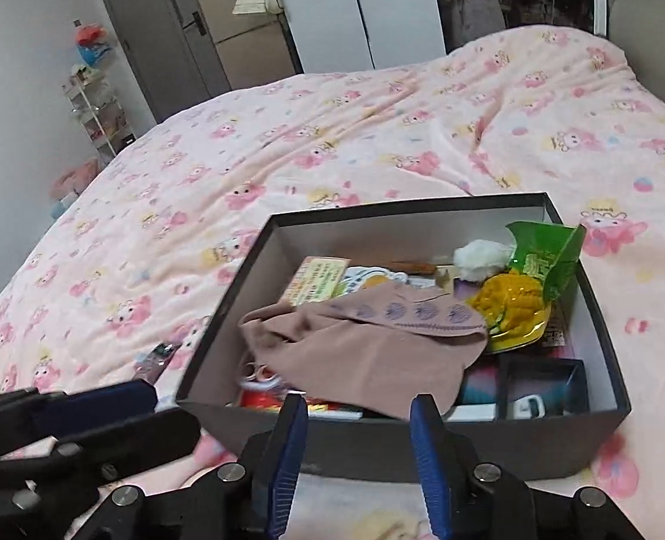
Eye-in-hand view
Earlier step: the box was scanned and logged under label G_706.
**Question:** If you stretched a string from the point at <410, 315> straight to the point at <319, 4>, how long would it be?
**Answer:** 183.6 centimetres.

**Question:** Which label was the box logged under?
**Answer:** The box was logged under label G_706.

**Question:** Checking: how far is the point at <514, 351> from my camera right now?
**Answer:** 25.1 centimetres.

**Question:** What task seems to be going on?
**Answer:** The gripper seems to be reaching toward a box of mixed items, perhaps to pick something out or put something in.

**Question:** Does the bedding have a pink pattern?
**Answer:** Yes, the bedding has a pink cartoon pattern.

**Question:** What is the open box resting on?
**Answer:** The open box is resting on the patterned bedding.

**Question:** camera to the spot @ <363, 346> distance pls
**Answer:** 27.5 centimetres.

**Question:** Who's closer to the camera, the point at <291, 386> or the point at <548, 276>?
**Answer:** The point at <548, 276>.

